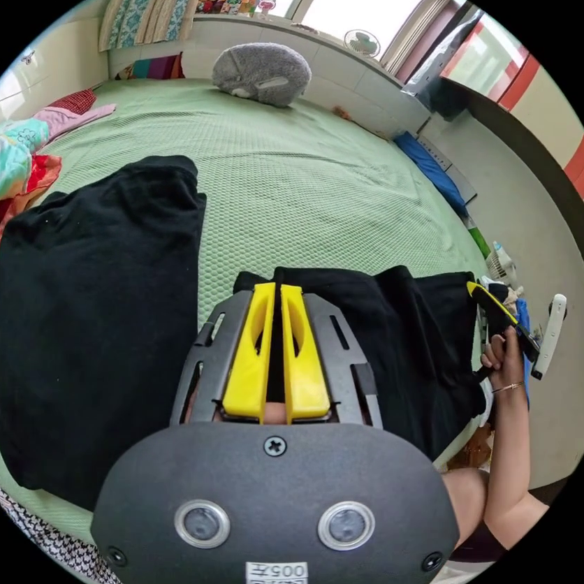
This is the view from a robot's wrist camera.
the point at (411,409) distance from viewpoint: 0.245 m.
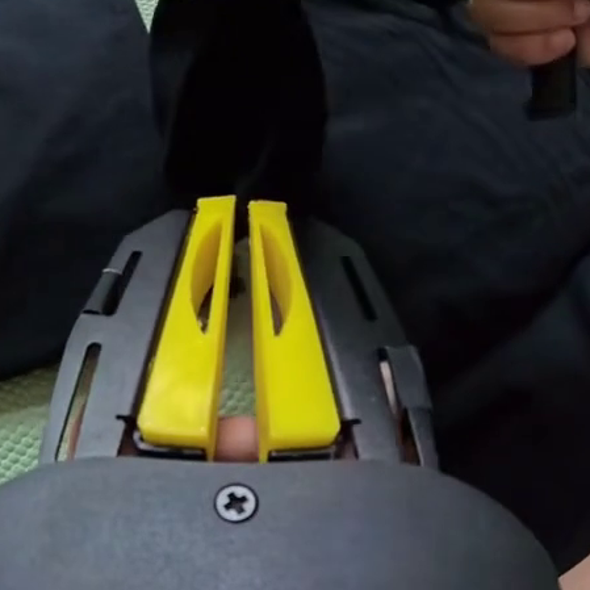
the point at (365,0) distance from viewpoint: 0.287 m.
